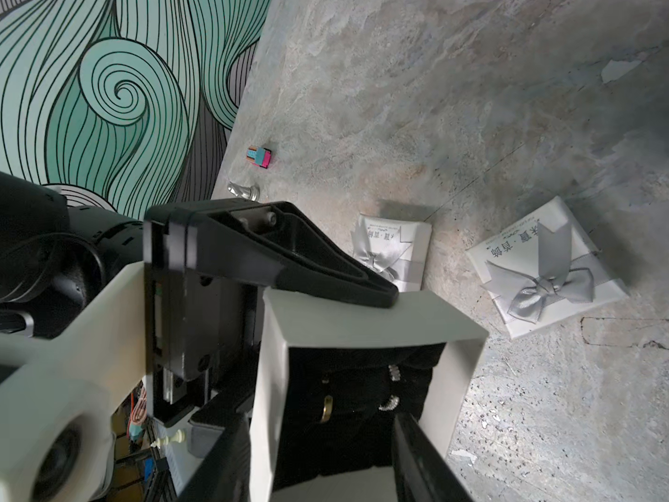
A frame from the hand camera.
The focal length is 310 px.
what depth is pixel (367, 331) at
Approximately 10.7 cm

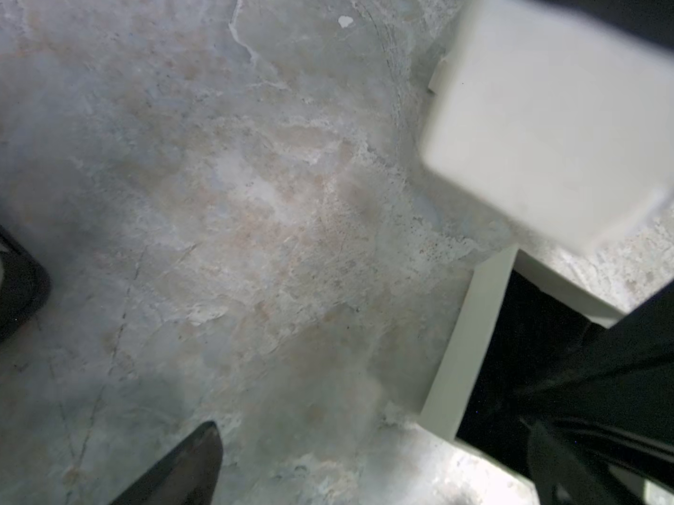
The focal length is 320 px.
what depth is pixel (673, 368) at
Approximately 6.2 cm

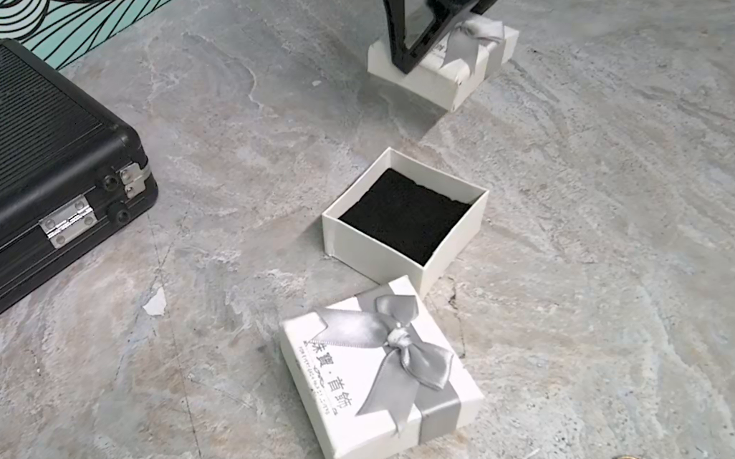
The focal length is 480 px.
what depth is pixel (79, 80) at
Approximately 46.9 cm

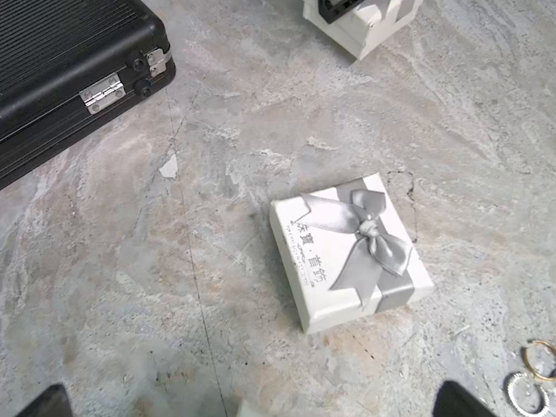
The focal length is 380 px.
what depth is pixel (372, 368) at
Approximately 23.6 cm

